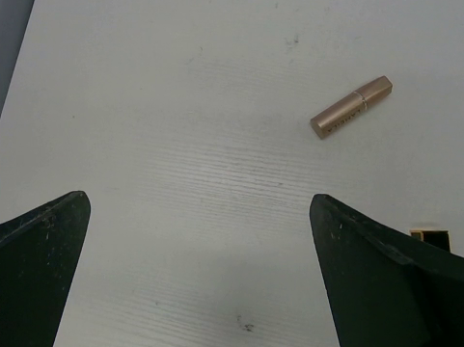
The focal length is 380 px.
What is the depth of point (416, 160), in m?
0.344
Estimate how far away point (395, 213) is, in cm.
33.7
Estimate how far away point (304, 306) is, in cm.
32.9
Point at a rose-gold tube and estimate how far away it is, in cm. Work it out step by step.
Pixel: (351, 107)
Edge pixels: (314, 130), (389, 81)
Span in pixels = sqrt((389 - 314)^2 + (130 - 81)^2) = 90 px
True span ≈ 8.2 cm
Depth = focal length * true span / span in pixels = 380 * 8.2 / 90 = 34.6 cm
